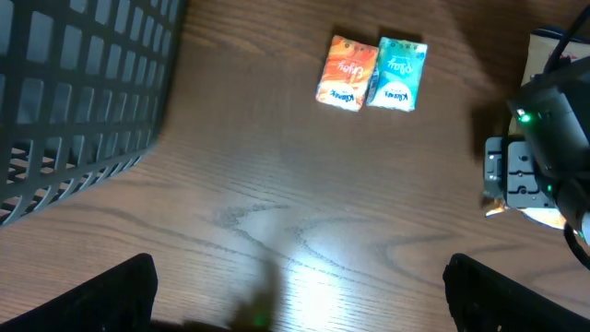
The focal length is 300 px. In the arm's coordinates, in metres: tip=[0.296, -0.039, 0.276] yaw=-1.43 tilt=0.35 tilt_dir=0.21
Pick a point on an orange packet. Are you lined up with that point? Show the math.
Orange packet: pixel (348, 67)
Spot straight below the gripper: (302, 169)
Gap right in the image ≈ 0.049 m
Gap up in the image ≈ 0.118 m
Image right, in the arm's axes = (cos(yaw), sin(yaw)) = (cos(-1.43), sin(-1.43)) = (0.140, -0.990)
Image up, in the arm's axes = (-sin(yaw), cos(yaw)) = (0.990, 0.140)
Move = gap right · image right + gap up · image up = 0.049 · (0.140, -0.990) + 0.118 · (0.990, 0.140) = (0.124, -0.032) m
Goal = tip + move = (0.296, -0.039) + (0.124, -0.032) = (0.420, -0.071) m
Length of the move = √(0.124² + (-0.032)²) = 0.128 m
Lined up (within 0.02 m)? 0.128 ≥ 0.02, so no
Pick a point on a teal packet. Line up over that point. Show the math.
Teal packet: pixel (396, 77)
Spot straight below the gripper: (302, 169)
Gap right in the image ≈ 0.101 m
Gap up in the image ≈ 0.108 m
Image right, in the arm's axes = (cos(yaw), sin(yaw)) = (cos(-1.43), sin(-1.43)) = (0.140, -0.990)
Image up, in the arm's axes = (-sin(yaw), cos(yaw)) = (0.990, 0.140)
Move = gap right · image right + gap up · image up = 0.101 · (0.140, -0.990) + 0.108 · (0.990, 0.140) = (0.121, -0.085) m
Goal = tip + move = (0.296, -0.039) + (0.121, -0.085) = (0.417, -0.124) m
Length of the move = √(0.121² + (-0.085)²) = 0.148 m
Lined up before the move (within 0.02 m)? 0.148 ≥ 0.02, so no
